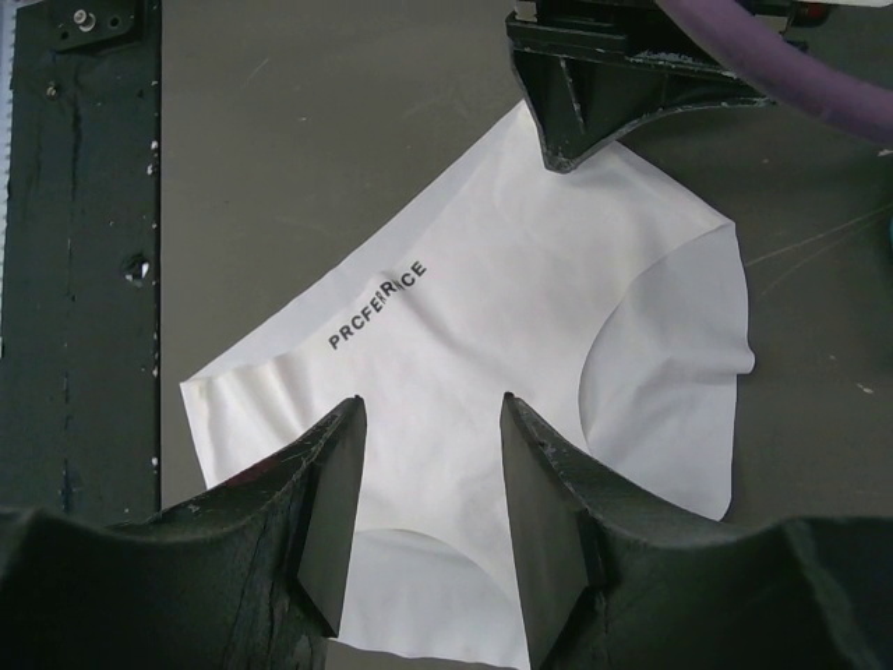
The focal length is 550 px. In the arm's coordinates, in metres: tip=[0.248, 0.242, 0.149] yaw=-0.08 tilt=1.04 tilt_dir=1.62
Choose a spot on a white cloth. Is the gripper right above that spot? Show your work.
White cloth: pixel (525, 257)
Going straight down, the gripper lands at: (489, 418)
Gap right in the image ≈ 0.019 m
Gap up in the image ≈ 0.084 m
Image right, in the arm's axes = (cos(yaw), sin(yaw)) = (cos(-0.08), sin(-0.08)) = (0.997, -0.080)
Image up, in the arm's axes = (-sin(yaw), cos(yaw)) = (0.080, 0.997)
Move = gap right × image right + gap up × image up = 0.019 × (0.997, -0.080) + 0.084 × (0.080, 0.997) = (0.026, 0.082) m
Target = tip + move = (0.248, 0.242) + (0.026, 0.082) = (0.274, 0.324) m
Distance to move = √(0.026² + 0.082²) = 0.086 m
Lined up (within 0.02 m)? 0.086 ≥ 0.02, so no
